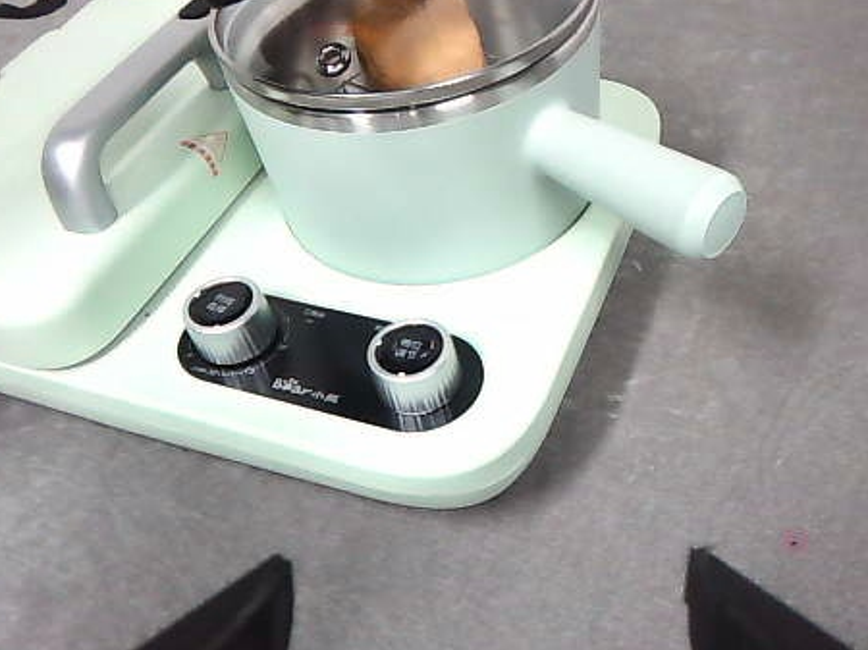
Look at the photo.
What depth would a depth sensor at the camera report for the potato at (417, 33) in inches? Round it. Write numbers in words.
Fourteen inches.
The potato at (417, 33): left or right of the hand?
Left.
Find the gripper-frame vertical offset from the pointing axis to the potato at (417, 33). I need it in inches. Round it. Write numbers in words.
Three inches up.
